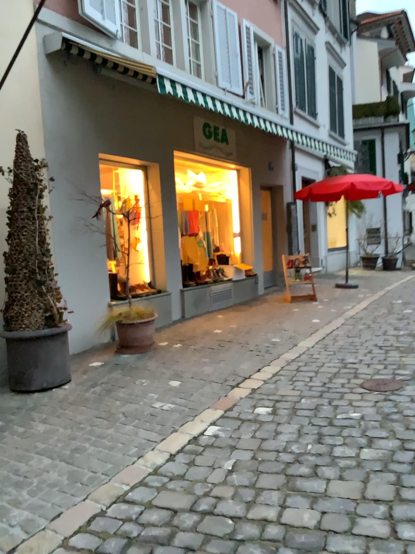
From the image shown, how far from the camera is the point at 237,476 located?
95.2 inches

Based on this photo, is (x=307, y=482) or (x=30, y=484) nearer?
(x=307, y=482)

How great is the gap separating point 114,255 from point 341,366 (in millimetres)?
2483

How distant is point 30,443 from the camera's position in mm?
2924

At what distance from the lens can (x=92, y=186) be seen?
4863mm

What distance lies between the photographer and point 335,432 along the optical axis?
2.78 meters

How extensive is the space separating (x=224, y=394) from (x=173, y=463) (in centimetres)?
107

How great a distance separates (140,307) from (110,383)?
1.12 metres

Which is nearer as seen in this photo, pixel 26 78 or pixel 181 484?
pixel 181 484

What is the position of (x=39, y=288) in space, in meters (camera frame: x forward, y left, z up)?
(3.90, 1.42, -0.14)

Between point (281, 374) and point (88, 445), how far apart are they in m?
1.81

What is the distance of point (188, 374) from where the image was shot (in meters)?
4.07

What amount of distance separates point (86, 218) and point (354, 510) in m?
3.78

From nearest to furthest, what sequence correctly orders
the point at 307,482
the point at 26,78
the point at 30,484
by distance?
1. the point at 307,482
2. the point at 30,484
3. the point at 26,78

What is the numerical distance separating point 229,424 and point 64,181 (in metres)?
3.00

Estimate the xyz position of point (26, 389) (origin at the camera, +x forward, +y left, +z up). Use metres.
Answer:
(3.82, 1.51, -0.99)

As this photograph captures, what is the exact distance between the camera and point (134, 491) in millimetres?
2367

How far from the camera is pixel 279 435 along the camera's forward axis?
284 cm

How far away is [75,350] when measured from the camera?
4.98 m

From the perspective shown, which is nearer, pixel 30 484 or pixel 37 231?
pixel 30 484

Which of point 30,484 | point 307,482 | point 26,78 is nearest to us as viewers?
point 307,482

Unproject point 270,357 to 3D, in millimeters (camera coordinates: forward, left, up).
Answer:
(4461, -619, -837)

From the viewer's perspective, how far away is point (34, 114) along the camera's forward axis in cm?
445
